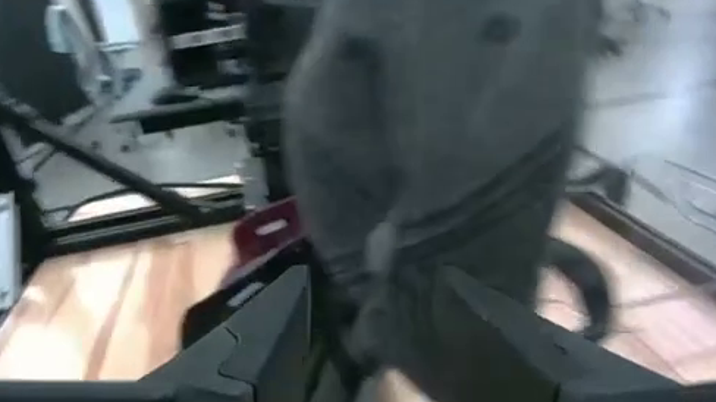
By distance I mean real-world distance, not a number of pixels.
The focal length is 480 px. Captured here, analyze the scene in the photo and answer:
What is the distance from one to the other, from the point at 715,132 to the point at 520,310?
3414 mm

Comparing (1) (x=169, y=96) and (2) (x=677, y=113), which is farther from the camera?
(2) (x=677, y=113)

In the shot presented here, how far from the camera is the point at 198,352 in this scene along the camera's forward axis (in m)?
0.065

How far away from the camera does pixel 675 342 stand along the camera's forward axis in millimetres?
418

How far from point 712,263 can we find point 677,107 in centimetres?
331.3

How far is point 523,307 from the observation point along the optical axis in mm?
84

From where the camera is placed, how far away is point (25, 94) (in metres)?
3.422

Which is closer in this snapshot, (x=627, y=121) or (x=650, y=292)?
(x=650, y=292)

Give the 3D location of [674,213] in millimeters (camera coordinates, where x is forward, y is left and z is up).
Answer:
(2151, -1371, -54)

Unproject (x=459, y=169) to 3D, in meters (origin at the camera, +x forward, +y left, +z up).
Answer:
(0.122, -0.025, 0.008)

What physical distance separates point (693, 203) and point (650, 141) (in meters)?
0.724

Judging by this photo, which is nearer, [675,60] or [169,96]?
[169,96]

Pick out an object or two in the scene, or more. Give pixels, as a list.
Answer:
- held hat (458, 110)

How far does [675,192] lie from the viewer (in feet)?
7.546

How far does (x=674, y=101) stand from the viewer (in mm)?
3300

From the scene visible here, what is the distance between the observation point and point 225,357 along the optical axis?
0.063m

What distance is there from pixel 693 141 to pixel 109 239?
10.101ft

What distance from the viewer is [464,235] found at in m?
0.125
